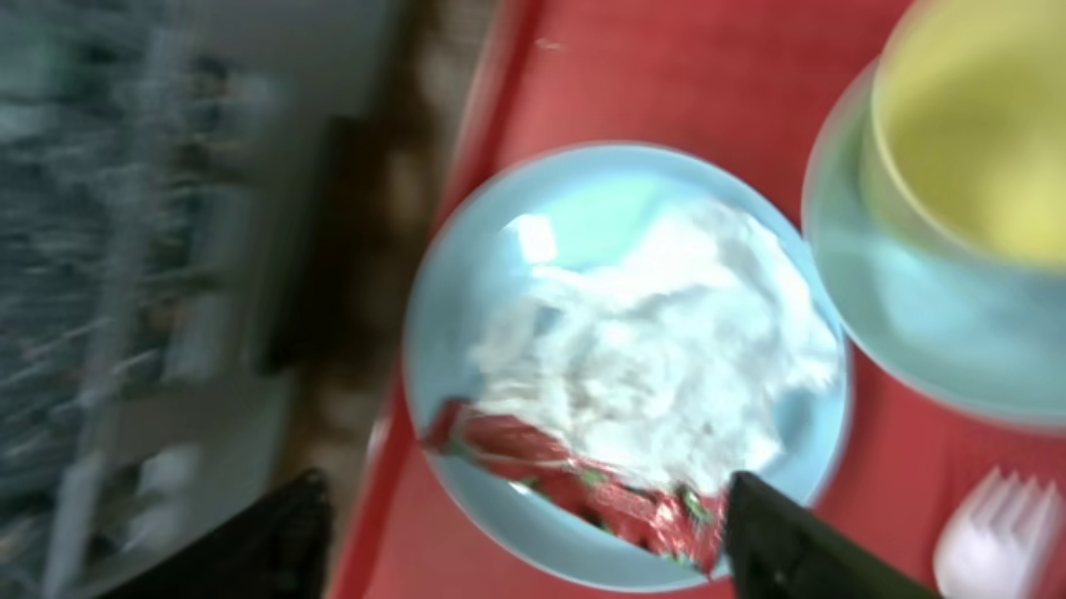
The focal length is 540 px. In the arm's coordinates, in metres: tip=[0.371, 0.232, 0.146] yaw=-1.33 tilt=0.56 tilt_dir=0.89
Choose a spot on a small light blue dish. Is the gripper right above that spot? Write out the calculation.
Small light blue dish: pixel (563, 210)
Going straight down, the gripper lands at: (654, 381)
Error right in the picture ≈ -0.041 m
Error up in the picture ≈ 0.077 m
Picture right, in the arm's axes = (cos(yaw), sin(yaw)) = (cos(-1.33), sin(-1.33)) = (0.238, -0.971)
Picture up, in the arm's axes = (-sin(yaw), cos(yaw)) = (0.971, 0.238)
Move = error right × picture right + error up × picture up = -0.041 × (0.238, -0.971) + 0.077 × (0.971, 0.238) = (0.065, 0.058) m
New position = tip + move = (0.371, 0.232) + (0.065, 0.058) = (0.436, 0.290) m
Length of the move = √(0.065² + 0.058²) = 0.087 m
Lined up (within 0.02 m)? 0.087 ≥ 0.02, so no
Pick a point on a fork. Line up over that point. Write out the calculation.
Fork: pixel (1001, 531)
Going straight down, the gripper lands at: (654, 381)
Error right in the picture ≈ 0.120 m
Error up in the picture ≈ -0.046 m
Picture right, in the arm's axes = (cos(yaw), sin(yaw)) = (cos(-1.33), sin(-1.33)) = (0.238, -0.971)
Picture up, in the arm's axes = (-sin(yaw), cos(yaw)) = (0.971, 0.238)
Move = error right × picture right + error up × picture up = 0.120 × (0.238, -0.971) + (-0.046) × (0.971, 0.238) = (-0.016, -0.127) m
New position = tip + move = (0.371, 0.232) + (-0.016, -0.127) = (0.355, 0.105) m
Length of the move = √((-0.016)² + (-0.127)²) = 0.128 m
Lined up before moving (within 0.02 m)? 0.128 ≥ 0.02, so no
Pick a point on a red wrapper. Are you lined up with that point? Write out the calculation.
Red wrapper: pixel (663, 521)
Going straight down, the gripper lands at: (654, 381)
Error right in the picture ≈ 0.005 m
Error up in the picture ≈ -0.059 m
Picture right, in the arm's axes = (cos(yaw), sin(yaw)) = (cos(-1.33), sin(-1.33)) = (0.238, -0.971)
Picture up, in the arm's axes = (-sin(yaw), cos(yaw)) = (0.971, 0.238)
Move = error right × picture right + error up × picture up = 0.005 × (0.238, -0.971) + (-0.059) × (0.971, 0.238) = (-0.056, -0.019) m
New position = tip + move = (0.371, 0.232) + (-0.056, -0.019) = (0.315, 0.213) m
Length of the move = √((-0.056)² + (-0.019)²) = 0.059 m
Lined up (within 0.02 m)? 0.059 ≥ 0.02, so no
